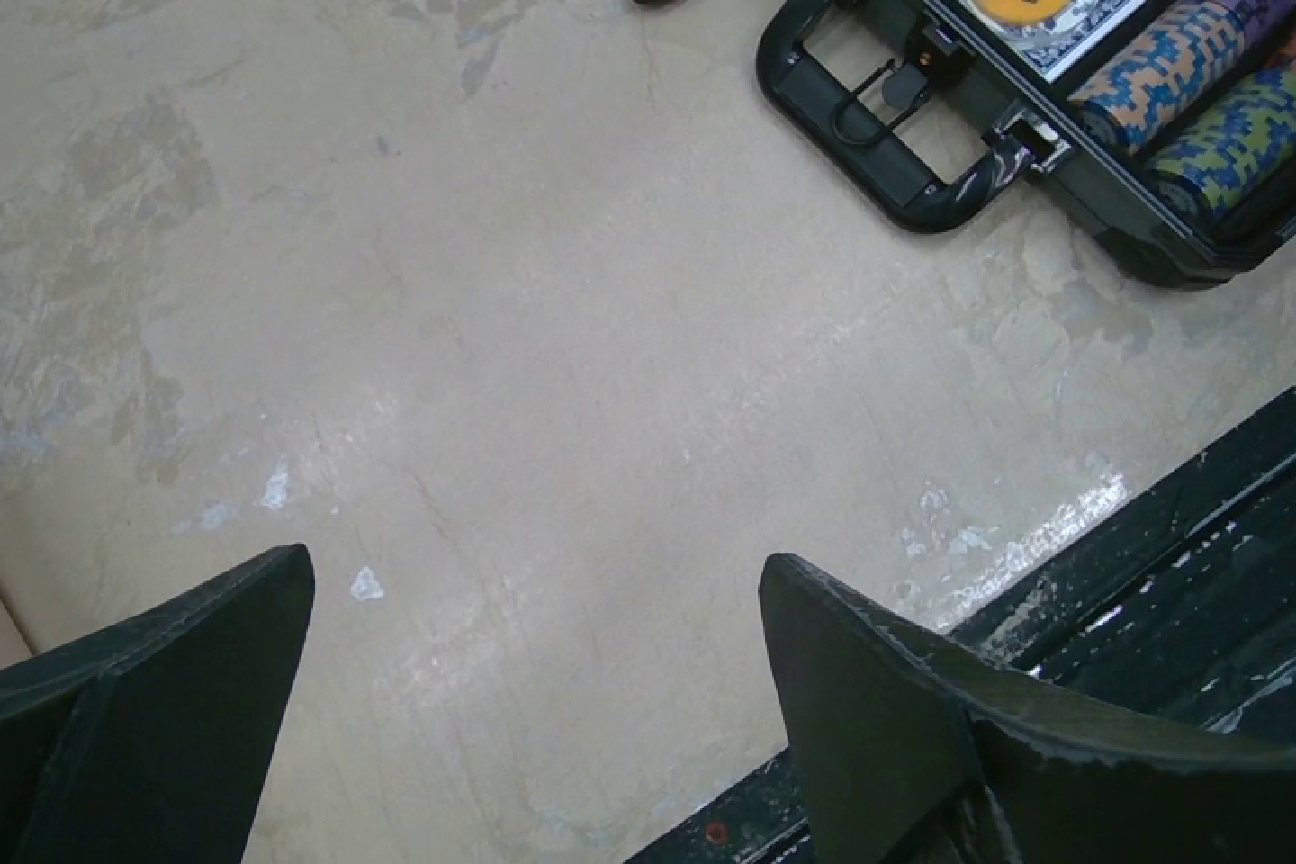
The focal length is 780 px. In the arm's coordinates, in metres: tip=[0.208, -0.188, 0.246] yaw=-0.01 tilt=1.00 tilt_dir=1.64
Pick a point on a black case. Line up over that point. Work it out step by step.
Black case: pixel (958, 67)
Spot straight below the gripper: (618, 559)
Gap right in the picture ≈ 0.160 m
Gap up in the picture ≈ 0.222 m
Picture right, in the arm's axes = (cos(yaw), sin(yaw)) = (cos(-0.01), sin(-0.01)) = (1.000, -0.010)
Picture up, in the arm's axes = (-sin(yaw), cos(yaw)) = (0.010, 1.000)
Move = gap right × picture right + gap up × picture up = 0.160 × (1.000, -0.010) + 0.222 × (0.010, 1.000) = (0.162, 0.220) m
New position = tip + move = (0.208, -0.188) + (0.162, 0.220) = (0.370, 0.032) m
Distance to move = √(0.162² + 0.220²) = 0.273 m
Lined up before moving (within 0.02 m)? 0.273 ≥ 0.02, so no
